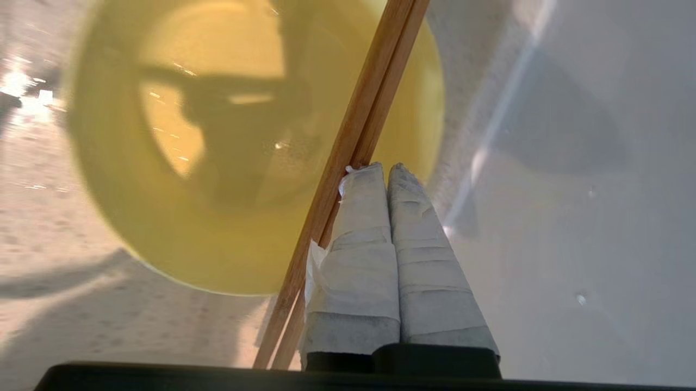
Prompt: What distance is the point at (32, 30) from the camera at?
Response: 4.5 in

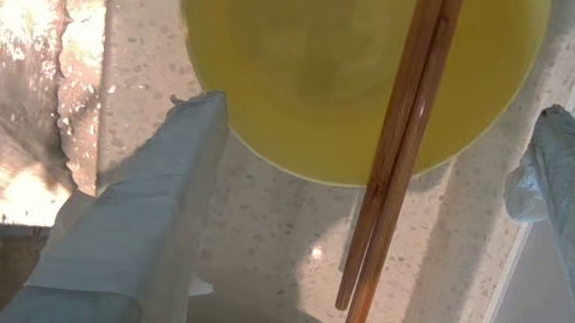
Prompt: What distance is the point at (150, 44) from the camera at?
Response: 7.3 in

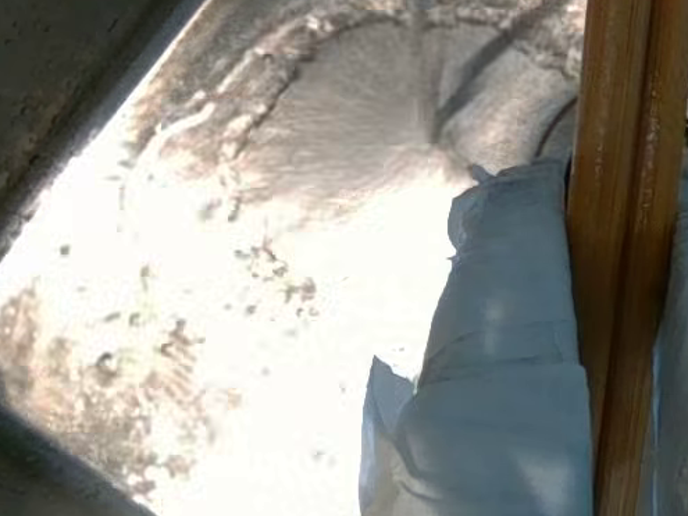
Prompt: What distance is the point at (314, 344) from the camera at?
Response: 17.6 in

